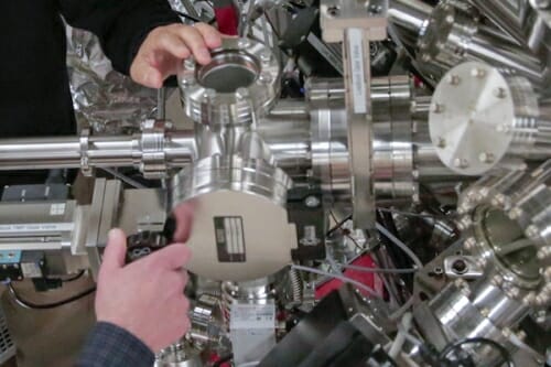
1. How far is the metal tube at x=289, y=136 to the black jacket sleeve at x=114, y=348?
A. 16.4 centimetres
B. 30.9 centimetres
B.
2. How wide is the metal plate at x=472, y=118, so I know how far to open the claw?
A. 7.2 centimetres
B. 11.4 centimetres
B.
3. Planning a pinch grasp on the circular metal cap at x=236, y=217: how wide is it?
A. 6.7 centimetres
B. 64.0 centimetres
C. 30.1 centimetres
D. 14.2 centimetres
D.
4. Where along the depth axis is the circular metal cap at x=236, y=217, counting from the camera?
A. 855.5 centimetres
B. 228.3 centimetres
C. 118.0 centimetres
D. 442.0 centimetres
C.
